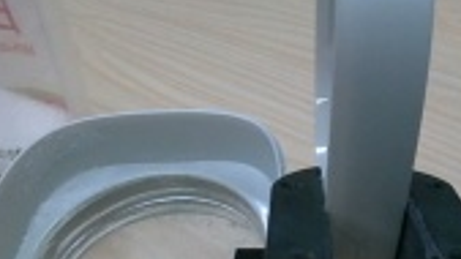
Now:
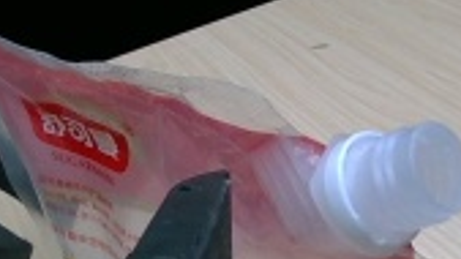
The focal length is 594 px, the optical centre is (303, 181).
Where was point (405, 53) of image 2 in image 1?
out of view
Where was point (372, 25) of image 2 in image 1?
out of view
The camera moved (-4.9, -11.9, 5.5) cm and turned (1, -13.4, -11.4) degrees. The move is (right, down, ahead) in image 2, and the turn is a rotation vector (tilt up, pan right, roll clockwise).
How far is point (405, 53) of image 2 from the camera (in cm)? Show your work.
In image 1: out of view, so can't triangulate
Estimated depth ≈ 50.3 cm
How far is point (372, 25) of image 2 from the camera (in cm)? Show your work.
In image 1: out of view, so can't triangulate
Estimated depth ≈ 54.2 cm
